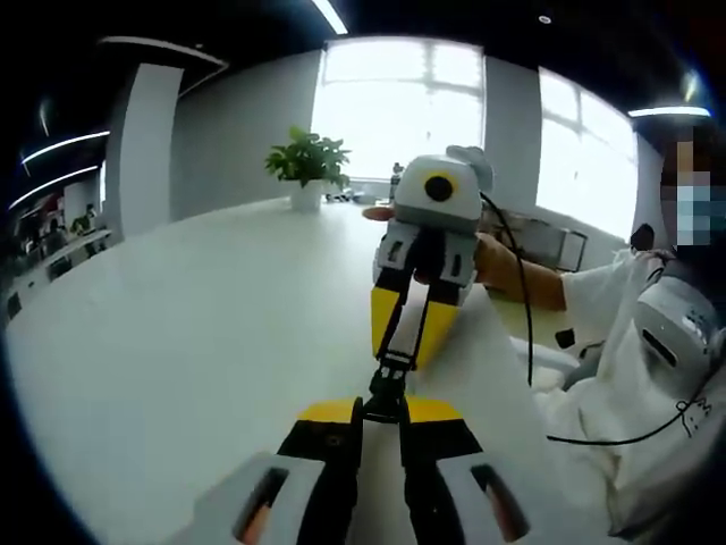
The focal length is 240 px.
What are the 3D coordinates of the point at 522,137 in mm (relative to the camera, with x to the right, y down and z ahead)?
(1362, -1347, 1580)

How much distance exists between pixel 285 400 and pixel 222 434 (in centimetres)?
4.8

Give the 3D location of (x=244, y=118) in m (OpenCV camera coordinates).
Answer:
(-1.467, -1.884, 1.940)

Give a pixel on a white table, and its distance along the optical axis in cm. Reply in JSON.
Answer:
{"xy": [170, 341], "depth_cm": 15.9}

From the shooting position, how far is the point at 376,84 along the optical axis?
1722 millimetres

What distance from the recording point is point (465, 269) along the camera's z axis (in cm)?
17.8

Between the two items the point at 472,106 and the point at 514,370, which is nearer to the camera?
the point at 514,370

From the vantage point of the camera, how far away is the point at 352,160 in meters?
2.07

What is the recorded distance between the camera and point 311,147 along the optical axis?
83.2 centimetres

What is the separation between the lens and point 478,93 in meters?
1.56

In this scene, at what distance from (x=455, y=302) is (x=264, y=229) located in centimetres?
54.5

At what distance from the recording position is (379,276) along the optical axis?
0.595 feet

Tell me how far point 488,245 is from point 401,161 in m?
2.08

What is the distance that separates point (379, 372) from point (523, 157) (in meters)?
2.38

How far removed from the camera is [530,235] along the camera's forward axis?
1875 millimetres

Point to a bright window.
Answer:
(397, 102)

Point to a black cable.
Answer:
(529, 319)

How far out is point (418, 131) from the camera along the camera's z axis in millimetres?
1848

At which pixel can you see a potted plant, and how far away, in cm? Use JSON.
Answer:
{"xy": [304, 166], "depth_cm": 84.1}

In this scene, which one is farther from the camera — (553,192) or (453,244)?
(553,192)
